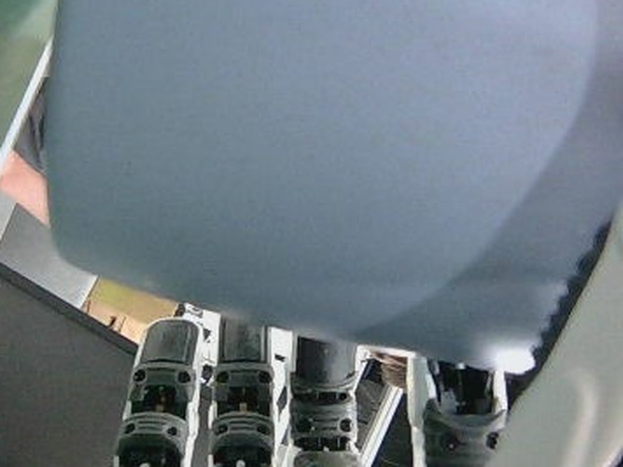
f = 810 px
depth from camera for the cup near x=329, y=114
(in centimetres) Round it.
14 cm.
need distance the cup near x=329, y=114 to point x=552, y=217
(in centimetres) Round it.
4 cm.
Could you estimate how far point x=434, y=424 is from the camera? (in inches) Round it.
7 in.
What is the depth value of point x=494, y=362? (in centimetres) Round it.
15 cm.
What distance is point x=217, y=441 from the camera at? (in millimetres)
199 mm.
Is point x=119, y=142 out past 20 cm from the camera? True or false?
False.
